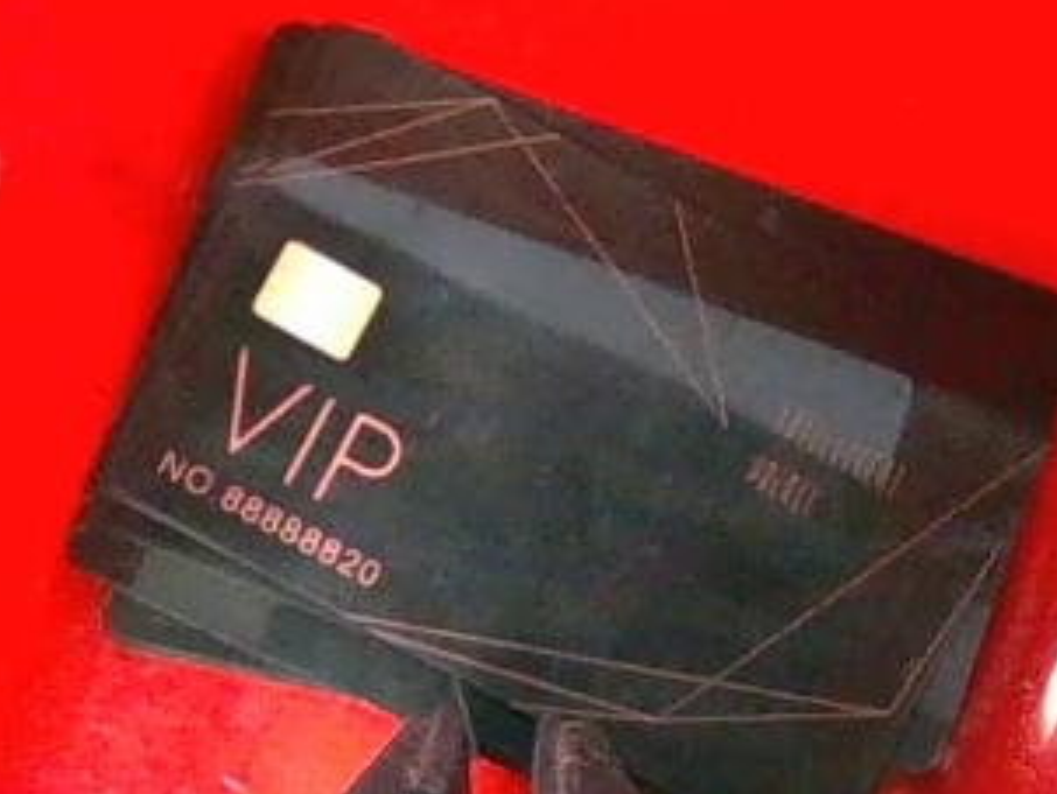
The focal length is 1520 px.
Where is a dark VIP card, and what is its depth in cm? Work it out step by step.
Position in the image: (589, 414)
Endpoints: (180, 275), (987, 604)
Apparent span = sqrt((987 - 180)^2 + (604 - 275)^2) = 871 px
Physical span: about 9.2 cm
Depth = focal length * physical span / apparent span = 1520 * 9.2 / 871 = 16.1 cm
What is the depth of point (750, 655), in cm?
16.2
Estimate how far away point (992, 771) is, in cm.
15.7
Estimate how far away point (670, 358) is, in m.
0.160
